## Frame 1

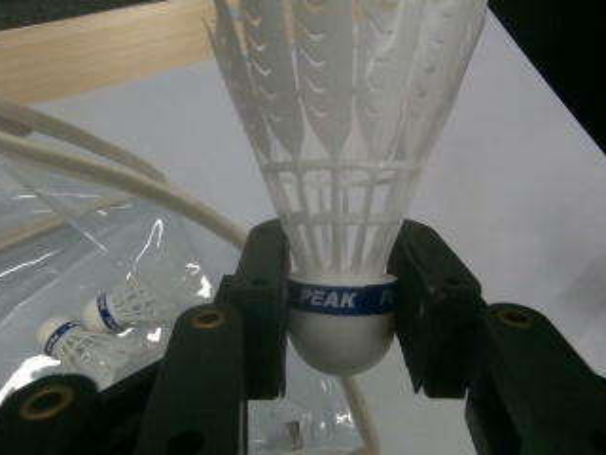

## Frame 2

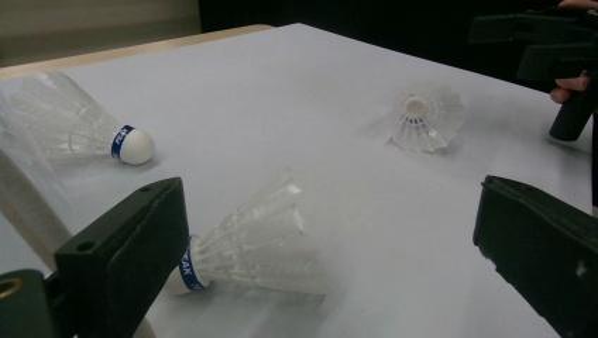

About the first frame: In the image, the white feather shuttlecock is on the left.
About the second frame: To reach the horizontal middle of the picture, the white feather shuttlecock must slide left.
